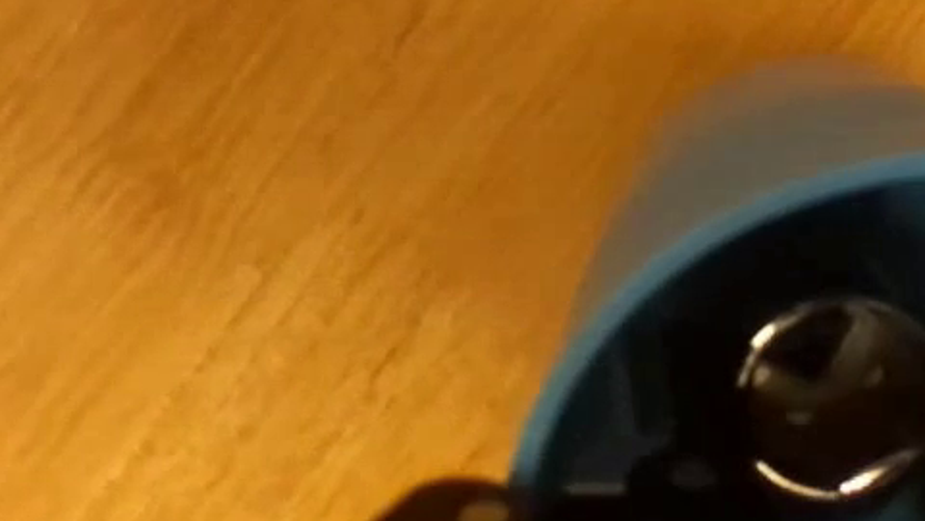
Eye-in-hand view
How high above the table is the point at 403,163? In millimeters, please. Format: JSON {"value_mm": 0}
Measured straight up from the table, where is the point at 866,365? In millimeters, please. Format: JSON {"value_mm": 33}
